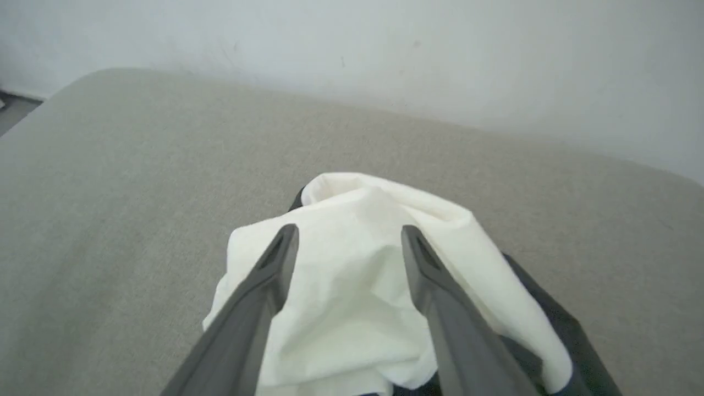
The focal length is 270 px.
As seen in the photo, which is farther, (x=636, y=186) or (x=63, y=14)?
(x=63, y=14)

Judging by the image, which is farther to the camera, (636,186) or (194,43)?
(194,43)

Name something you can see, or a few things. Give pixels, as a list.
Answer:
- garment [357,286]

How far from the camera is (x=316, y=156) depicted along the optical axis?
328 millimetres

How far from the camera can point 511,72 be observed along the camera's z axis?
38.7 centimetres

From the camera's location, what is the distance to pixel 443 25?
369 mm

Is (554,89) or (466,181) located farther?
(554,89)

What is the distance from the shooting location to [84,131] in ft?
1.242

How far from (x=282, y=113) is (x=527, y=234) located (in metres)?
0.338

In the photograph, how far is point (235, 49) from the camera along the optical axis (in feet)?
1.734

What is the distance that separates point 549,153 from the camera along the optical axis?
1.117 ft

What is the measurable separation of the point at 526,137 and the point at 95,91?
2.465ft

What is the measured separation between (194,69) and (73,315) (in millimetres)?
561

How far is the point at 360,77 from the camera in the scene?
483 mm

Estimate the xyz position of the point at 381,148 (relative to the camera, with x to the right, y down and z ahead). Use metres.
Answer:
(0.040, -0.060, 0.338)

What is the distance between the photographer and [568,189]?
30.1 centimetres

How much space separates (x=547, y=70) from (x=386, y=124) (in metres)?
0.237

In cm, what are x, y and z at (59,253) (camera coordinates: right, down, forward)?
(-29.6, 5.8, 26.4)
